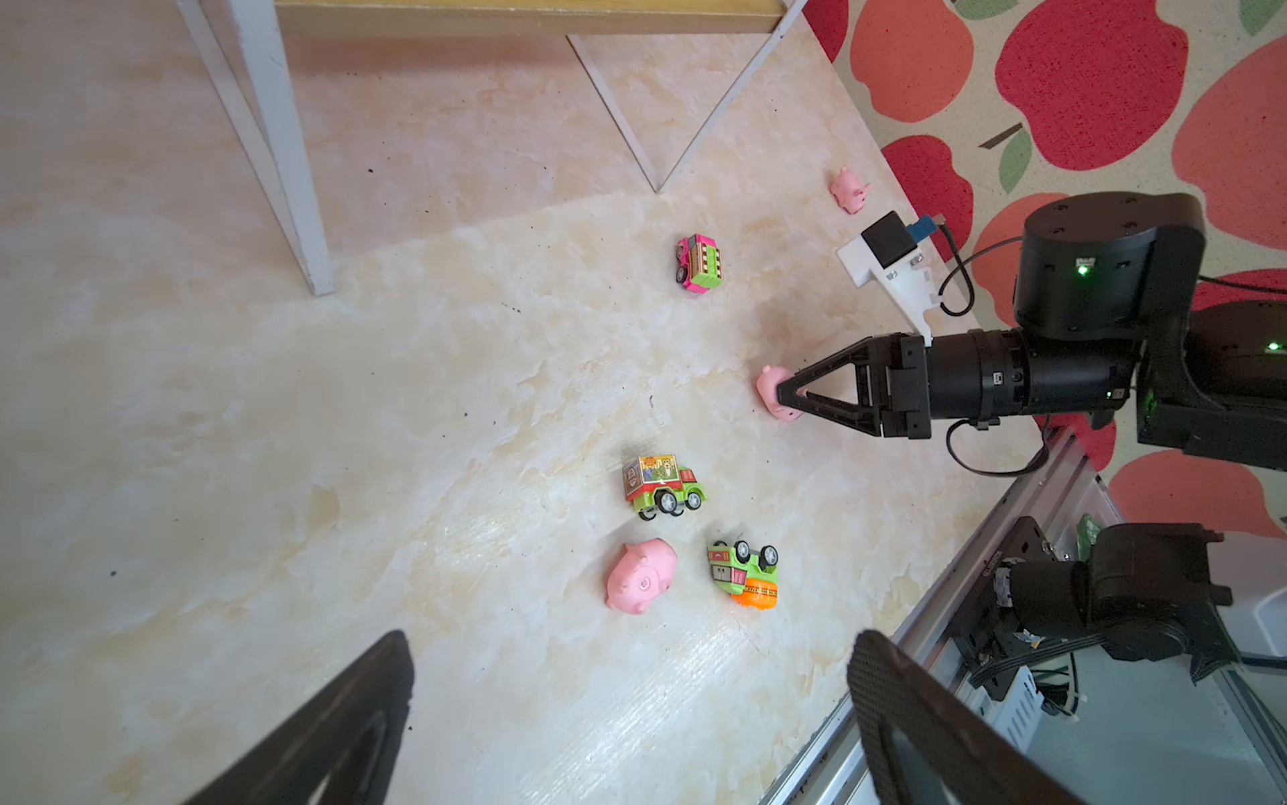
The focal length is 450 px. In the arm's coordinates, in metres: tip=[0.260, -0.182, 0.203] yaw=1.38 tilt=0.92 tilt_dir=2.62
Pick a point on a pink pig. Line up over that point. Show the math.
Pink pig: pixel (641, 577)
Where the gripper would land: (497, 615)
Gap right in the image ≈ 0.079 m
Gap up in the image ≈ 0.018 m
Image right, in the arm's axes = (cos(yaw), sin(yaw)) = (cos(1.38), sin(1.38)) = (0.190, 0.982)
Image up, in the arm's axes = (-sin(yaw), cos(yaw)) = (-0.982, 0.190)
Move = gap right × image right + gap up × image up = 0.079 × (0.190, 0.982) + 0.018 × (-0.982, 0.190) = (-0.003, 0.081) m
Goal = tip + move = (0.260, -0.182) + (-0.003, 0.081) = (0.257, -0.101) m
Length of the move = √((-0.003)² + 0.081²) = 0.081 m
Lined up to begin with (within 0.02 m)? 0.081 ≥ 0.02, so no
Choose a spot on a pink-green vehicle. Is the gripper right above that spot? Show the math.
Pink-green vehicle: pixel (699, 272)
Where the gripper would land: (497, 615)
Gap right in the image ≈ 0.132 m
Gap up in the image ≈ 0.235 m
Image right, in the arm's axes = (cos(yaw), sin(yaw)) = (cos(1.38), sin(1.38)) = (0.190, 0.982)
Image up, in the arm's axes = (-sin(yaw), cos(yaw)) = (-0.982, 0.190)
Move = gap right × image right + gap up × image up = 0.132 × (0.190, 0.982) + 0.235 × (-0.982, 0.190) = (-0.206, 0.174) m
Goal = tip + move = (0.260, -0.182) + (-0.206, 0.174) = (0.054, -0.008) m
Length of the move = √((-0.206)² + 0.174²) = 0.270 m
Lined up (within 0.02 m)? 0.270 ≥ 0.02, so no
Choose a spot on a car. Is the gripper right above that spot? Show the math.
Car: pixel (744, 571)
Where the gripper would land: (497, 615)
Gap right in the image ≈ 0.158 m
Gap up in the image ≈ 0.021 m
Image right, in the arm's axes = (cos(yaw), sin(yaw)) = (cos(1.38), sin(1.38)) = (0.190, 0.982)
Image up, in the arm's axes = (-sin(yaw), cos(yaw)) = (-0.982, 0.190)
Move = gap right × image right + gap up × image up = 0.158 × (0.190, 0.982) + 0.021 × (-0.982, 0.190) = (0.009, 0.159) m
Goal = tip + move = (0.260, -0.182) + (0.009, 0.159) = (0.269, -0.023) m
Length of the move = √(0.009² + 0.159²) = 0.159 m
Lined up (within 0.02 m)? 0.159 ≥ 0.02, so no
